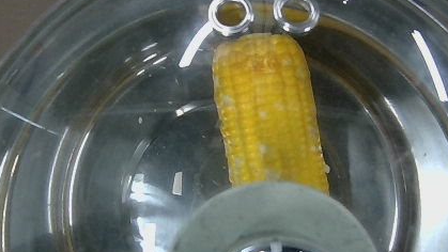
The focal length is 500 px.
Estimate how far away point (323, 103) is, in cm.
26.6
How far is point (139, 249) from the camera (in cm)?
26.2
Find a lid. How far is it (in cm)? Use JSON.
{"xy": [89, 155], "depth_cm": 23.8}
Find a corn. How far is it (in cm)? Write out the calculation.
Position in the image: (262, 81)
Edge pixels: (221, 125), (314, 109)
Size in pixels = sqrt((314 - 221)^2 + (125 - 109)^2) = 94 px
True size ≈ 4.6 cm
Distance from the camera = focal length * true size / size in pixels = 500 * 4.6 / 94 = 24.5 cm
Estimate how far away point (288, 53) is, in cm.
23.5
